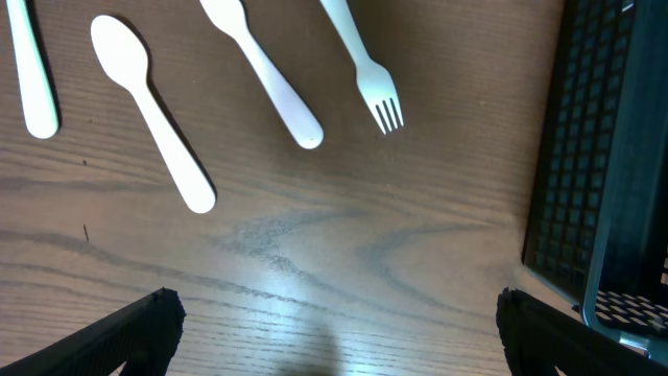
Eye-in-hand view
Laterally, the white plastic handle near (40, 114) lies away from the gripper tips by 22 centimeters left.
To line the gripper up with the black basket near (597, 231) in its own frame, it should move 15 centimeters right and 4 centimeters down.
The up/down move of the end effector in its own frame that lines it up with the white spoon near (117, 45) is 6 centimeters up.
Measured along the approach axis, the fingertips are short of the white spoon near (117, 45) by 21 centimeters.
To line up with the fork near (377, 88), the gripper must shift right.
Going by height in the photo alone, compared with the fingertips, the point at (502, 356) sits lower.
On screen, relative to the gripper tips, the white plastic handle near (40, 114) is higher.
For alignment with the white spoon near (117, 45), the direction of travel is left.
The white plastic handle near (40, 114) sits 25 centimeters from the camera.
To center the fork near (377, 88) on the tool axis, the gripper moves 3 centimeters right and 3 centimeters up.
